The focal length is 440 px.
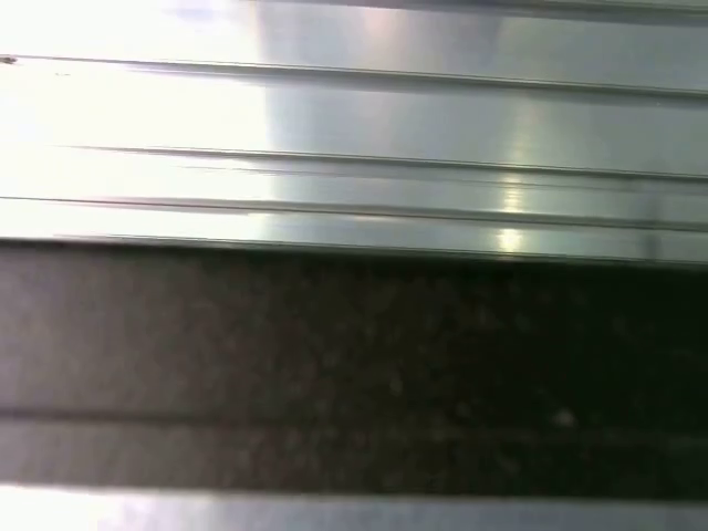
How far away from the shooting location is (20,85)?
0.197m

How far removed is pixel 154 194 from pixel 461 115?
151 mm

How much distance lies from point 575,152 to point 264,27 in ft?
0.511

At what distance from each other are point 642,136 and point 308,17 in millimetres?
166

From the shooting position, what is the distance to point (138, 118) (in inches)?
7.86

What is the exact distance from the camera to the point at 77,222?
21.4 centimetres

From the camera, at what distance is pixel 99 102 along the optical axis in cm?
19.8

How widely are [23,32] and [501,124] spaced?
0.221 meters

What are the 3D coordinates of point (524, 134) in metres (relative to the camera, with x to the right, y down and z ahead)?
(0.080, -0.064, 0.204)

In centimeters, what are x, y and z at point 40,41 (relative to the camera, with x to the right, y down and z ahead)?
(-14.2, -10.4, 19.5)

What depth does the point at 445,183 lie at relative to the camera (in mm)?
214

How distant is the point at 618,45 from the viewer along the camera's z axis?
20.1cm

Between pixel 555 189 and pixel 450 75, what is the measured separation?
76mm

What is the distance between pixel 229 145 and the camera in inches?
7.97

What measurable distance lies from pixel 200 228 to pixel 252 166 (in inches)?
1.59

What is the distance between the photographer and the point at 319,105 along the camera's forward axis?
20.1 centimetres

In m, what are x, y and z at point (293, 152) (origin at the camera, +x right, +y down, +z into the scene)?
(-0.028, -0.056, 0.204)

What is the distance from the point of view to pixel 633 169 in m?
0.208
